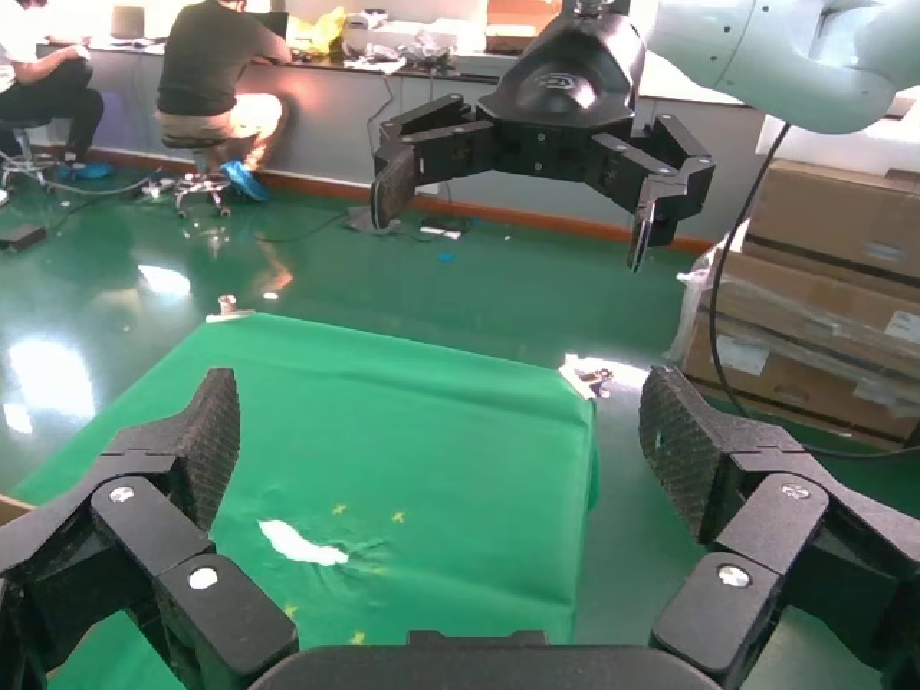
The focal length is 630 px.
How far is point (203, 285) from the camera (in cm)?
247.4
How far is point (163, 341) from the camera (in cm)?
213.3
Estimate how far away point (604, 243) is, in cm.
298.1
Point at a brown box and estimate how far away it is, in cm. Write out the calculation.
Pixel: (902, 236)
Endpoints: (875, 289), (903, 178)
Apparent span = sqrt((903 - 875)^2 + (289 - 178)^2) = 114 px
Physical span: about 26.8 cm
Distance from the camera = focal length * physical span / apparent span = 630 * 26.8 / 114 = 148.1 cm
